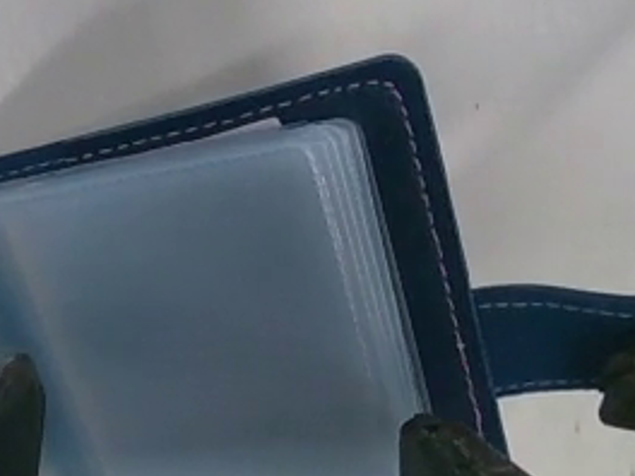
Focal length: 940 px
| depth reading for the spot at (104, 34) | 16.8 cm |
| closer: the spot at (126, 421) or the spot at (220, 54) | the spot at (126, 421) |
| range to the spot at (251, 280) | 14.4 cm |
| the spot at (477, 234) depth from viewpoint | 23.2 cm |
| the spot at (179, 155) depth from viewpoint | 14.0 cm |
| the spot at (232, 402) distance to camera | 15.3 cm |
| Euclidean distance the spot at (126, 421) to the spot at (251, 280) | 3.6 cm |
